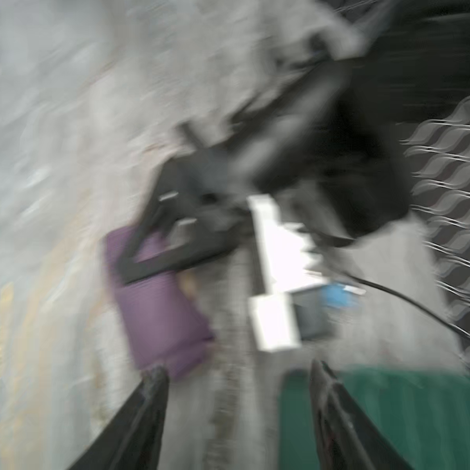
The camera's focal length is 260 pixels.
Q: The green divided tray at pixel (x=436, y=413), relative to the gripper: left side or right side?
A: Right
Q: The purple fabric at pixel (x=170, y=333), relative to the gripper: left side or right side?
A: Left
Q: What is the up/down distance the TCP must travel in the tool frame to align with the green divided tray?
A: 20.4 cm down
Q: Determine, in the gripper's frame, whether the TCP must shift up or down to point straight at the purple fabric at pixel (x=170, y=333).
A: Down
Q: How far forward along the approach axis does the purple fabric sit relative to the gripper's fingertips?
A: About 6.7 cm
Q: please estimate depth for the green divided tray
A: About 28.0 cm
